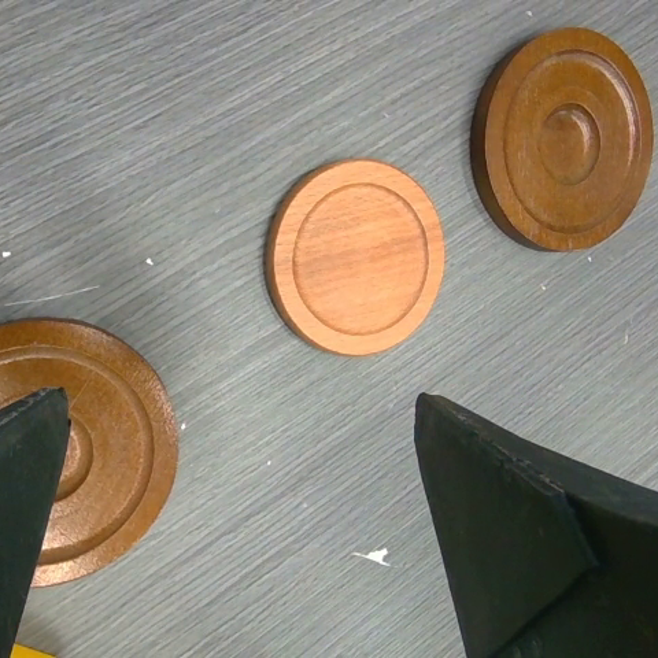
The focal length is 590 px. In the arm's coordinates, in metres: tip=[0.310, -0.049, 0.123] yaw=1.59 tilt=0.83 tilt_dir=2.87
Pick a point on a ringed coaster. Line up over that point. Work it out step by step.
Ringed coaster: at (562, 126)
Where the gripper would land: (165, 352)
Offset right in the picture: about 0.202 m
Offset up in the picture: about 0.109 m
Picture right, in the arm's axes = (cos(yaw), sin(yaw)) = (cos(1.59), sin(1.59)) = (-0.019, 1.000)
Picture up, in the arm's axes = (-sin(yaw), cos(yaw)) = (-1.000, -0.019)
Move = offset right * picture right + offset up * picture up = 0.202 * (-0.019, 1.000) + 0.109 * (-1.000, -0.019) = (-0.113, 0.200) m
New position = tip + move = (0.310, -0.049) + (-0.113, 0.200) = (0.197, 0.151) m
Length of the move = sqrt((-0.113)^2 + 0.200^2) = 0.230 m
Lined up before the move (within 0.02 m)? 0.230 >= 0.02, so no
